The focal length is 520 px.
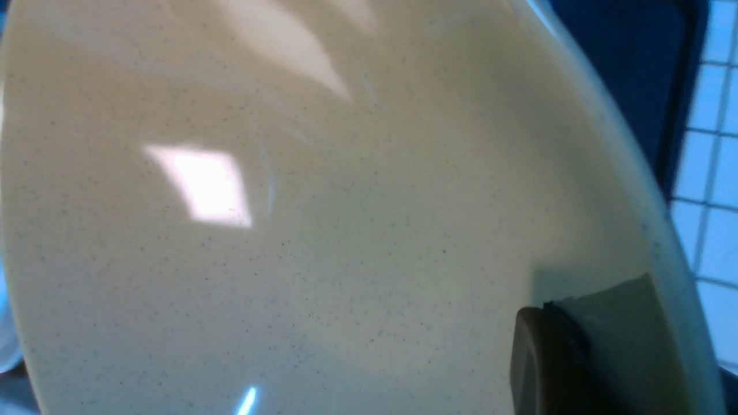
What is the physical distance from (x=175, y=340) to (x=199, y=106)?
0.256ft

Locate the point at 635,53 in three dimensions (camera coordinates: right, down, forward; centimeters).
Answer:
(17.6, -10.7, 34.9)

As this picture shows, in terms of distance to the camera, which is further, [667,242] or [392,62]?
[392,62]

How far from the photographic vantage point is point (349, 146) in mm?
138

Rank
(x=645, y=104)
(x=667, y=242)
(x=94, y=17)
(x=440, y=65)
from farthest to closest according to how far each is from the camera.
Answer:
(x=645, y=104) → (x=94, y=17) → (x=440, y=65) → (x=667, y=242)

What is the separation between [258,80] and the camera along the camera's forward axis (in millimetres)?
141

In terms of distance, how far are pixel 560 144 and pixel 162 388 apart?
14.9 centimetres

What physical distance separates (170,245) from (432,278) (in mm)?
88

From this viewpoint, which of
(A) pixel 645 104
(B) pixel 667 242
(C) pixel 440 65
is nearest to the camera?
(B) pixel 667 242

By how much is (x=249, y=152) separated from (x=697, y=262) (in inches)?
11.42

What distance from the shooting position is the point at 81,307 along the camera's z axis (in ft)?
0.555

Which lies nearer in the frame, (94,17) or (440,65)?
(440,65)

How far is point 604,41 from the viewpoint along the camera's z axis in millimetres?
356

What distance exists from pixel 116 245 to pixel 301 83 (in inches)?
3.35

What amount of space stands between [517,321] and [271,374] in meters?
0.090

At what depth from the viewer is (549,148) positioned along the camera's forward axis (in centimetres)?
9.1

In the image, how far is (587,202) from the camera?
87mm

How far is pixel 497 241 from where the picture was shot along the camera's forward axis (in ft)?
0.389

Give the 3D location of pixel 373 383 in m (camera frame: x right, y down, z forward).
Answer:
(0.001, 0.053, 0.162)

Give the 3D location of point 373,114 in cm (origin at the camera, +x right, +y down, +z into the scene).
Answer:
(0.1, -2.4, 12.7)

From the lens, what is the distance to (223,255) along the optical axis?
170 millimetres

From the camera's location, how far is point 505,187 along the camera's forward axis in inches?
4.31

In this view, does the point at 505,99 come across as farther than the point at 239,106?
No
